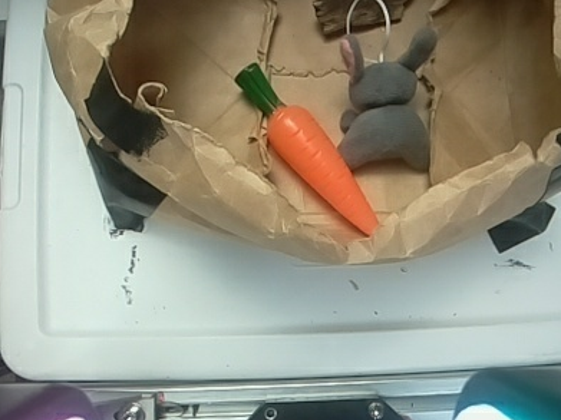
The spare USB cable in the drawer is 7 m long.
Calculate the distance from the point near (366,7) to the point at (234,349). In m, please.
0.229 m
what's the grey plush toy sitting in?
It's in an open brown paper bag.
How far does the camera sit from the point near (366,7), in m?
0.308 m
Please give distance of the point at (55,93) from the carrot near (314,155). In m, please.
0.173 m
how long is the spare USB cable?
7 m
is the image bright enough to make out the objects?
Yes, it's well lit
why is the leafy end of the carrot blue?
It isn't blue, the carrot's top end is green.
